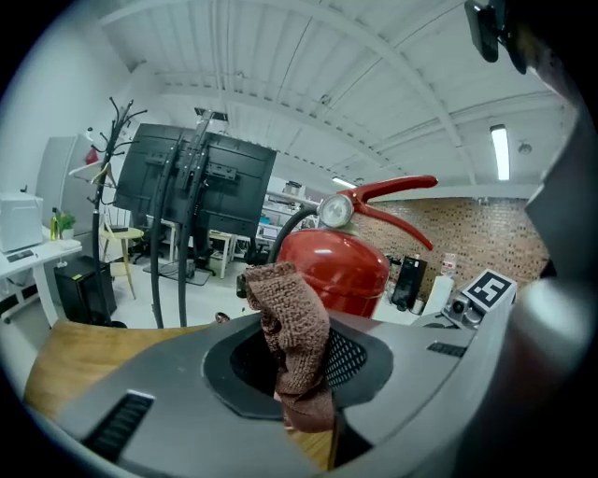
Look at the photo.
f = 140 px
[request] Can you estimate how far the surface at 263,262 is from the brown cloth seen at 285,316? Answer in a sentence.
[reply] It comes to 2394 mm.
[request] camera to the brown cloth seen at 285,316 distance pls
Answer in a sentence.
[reply] Its depth is about 69 mm.
[request] Please tell me the depth of the surface at 242,183 as seen from the camera. Answer in a sentence.
[reply] Its depth is about 926 mm.
[request] checking depth order, the surface at 415,185 or the surface at 271,149 nearer the camera? Answer in a sentence.
[reply] The surface at 415,185 is nearer the lens.
[request] Estimate the distance between the camera and the surface at 263,262. Tell me briefly.
[reply] Approximately 2361 mm.
[request] Taking 44 mm as the threshold, is the surface at 310,316 beyond it from the camera?
[reply] yes
